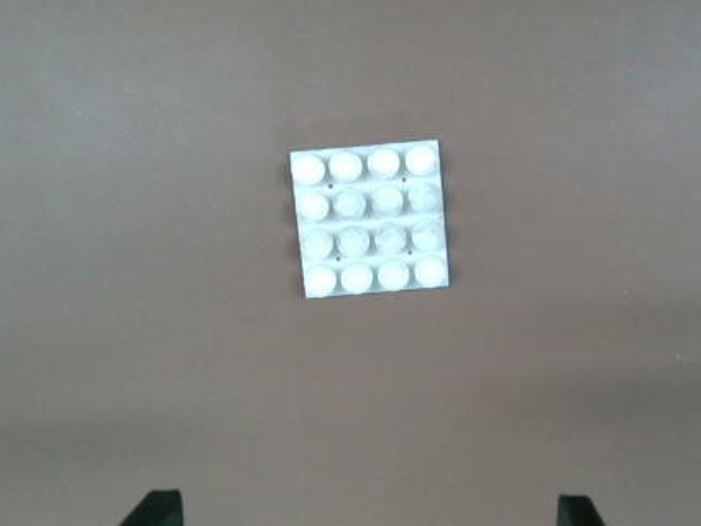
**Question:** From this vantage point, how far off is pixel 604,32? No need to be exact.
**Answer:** The camera is 52 centimeters from pixel 604,32.

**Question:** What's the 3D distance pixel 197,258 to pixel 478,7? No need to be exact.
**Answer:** Around 32 centimeters.

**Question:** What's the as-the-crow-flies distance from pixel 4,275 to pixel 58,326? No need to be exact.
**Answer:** roughly 6 centimeters

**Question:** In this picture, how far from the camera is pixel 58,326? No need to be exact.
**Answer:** It's 59 centimeters away.

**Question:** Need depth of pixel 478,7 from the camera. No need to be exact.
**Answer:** 53 centimeters.

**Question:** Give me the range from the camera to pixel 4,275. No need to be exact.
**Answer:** 59 centimeters from the camera.

